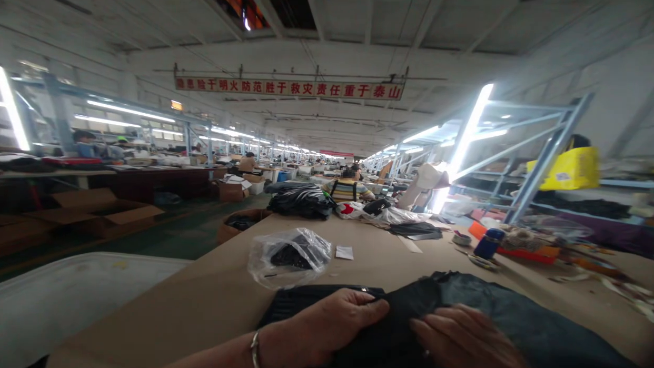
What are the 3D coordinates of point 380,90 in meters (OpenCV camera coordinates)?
(1.863, -4.348, 5.997)

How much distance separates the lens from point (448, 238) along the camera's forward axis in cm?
101.4

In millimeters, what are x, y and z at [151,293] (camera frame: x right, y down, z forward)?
(-530, 441, 474)

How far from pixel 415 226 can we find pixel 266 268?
3.265ft

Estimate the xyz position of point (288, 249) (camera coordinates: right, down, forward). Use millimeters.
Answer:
(-165, 368, 680)

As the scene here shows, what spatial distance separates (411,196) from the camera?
1.351 metres

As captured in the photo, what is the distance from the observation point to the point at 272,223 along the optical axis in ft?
3.027

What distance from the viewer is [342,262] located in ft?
2.097

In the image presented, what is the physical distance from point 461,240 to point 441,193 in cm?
47.0

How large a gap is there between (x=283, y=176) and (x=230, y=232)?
6525 mm

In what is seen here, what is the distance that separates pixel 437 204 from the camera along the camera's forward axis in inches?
52.29

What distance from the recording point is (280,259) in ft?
1.974

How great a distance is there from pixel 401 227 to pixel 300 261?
0.756 metres

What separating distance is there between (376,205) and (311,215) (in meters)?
0.468

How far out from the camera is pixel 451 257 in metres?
0.783

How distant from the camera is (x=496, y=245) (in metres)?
0.836

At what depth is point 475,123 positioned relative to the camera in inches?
46.29
